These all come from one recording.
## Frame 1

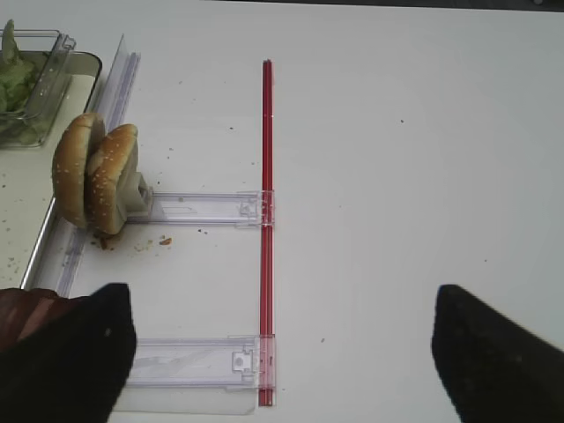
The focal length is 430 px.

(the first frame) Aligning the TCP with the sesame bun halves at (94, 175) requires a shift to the left.
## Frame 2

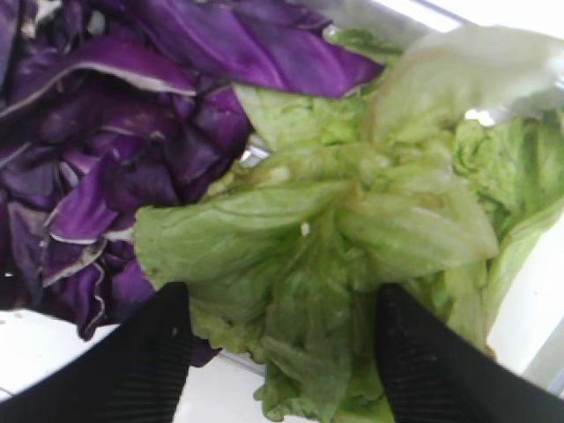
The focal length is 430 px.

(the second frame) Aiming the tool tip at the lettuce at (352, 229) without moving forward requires 18 millimetres right and 26 millimetres up.
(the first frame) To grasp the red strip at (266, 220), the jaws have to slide left.
